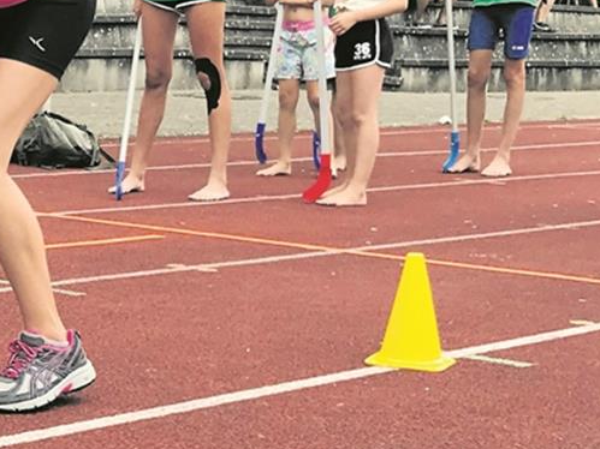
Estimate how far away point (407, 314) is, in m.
5.566
